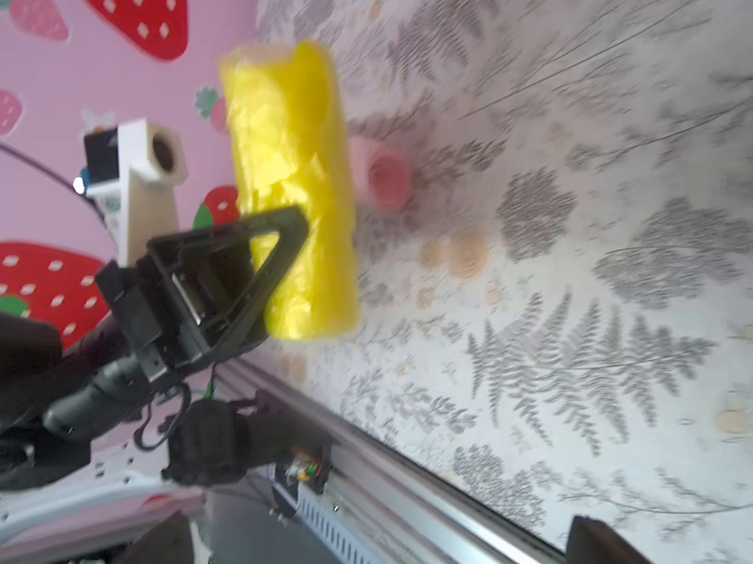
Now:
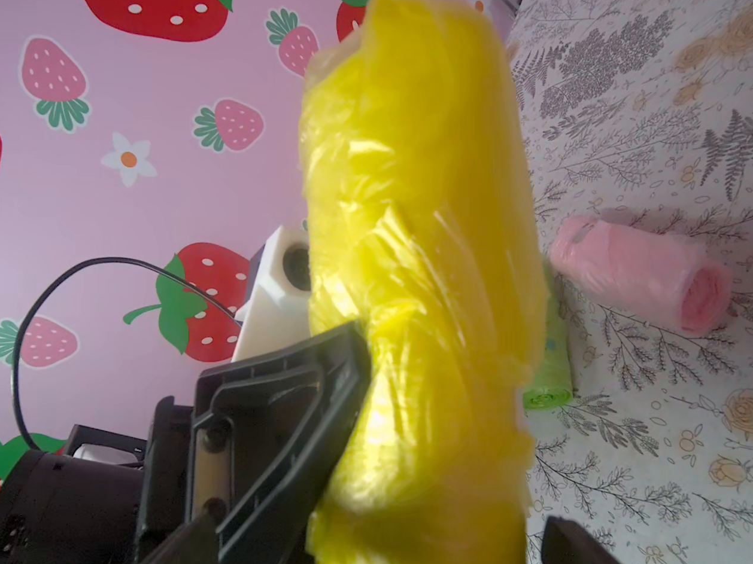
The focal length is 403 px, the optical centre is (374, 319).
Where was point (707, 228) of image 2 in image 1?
[397, 124]
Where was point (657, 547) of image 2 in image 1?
[401, 364]
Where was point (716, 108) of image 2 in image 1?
[391, 21]
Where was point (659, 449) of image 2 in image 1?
[394, 298]
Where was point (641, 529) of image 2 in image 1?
[393, 357]
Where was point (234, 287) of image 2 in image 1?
[47, 277]
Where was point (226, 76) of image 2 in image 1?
out of view
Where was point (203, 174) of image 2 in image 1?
out of view
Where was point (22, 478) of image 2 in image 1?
moved
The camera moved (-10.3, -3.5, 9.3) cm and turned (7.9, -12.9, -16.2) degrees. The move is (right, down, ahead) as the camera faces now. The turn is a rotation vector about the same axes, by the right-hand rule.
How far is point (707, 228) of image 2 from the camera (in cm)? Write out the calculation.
Same point in image 1: (397, 124)
Lens distortion: small, but non-square pixels can throw off triangulation
Estimated depth ~ 31.4 cm
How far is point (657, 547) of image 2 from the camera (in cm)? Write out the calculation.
Same point in image 1: (401, 364)
Lens distortion: small, but non-square pixels can throw off triangulation
Estimated depth ~ 27.6 cm
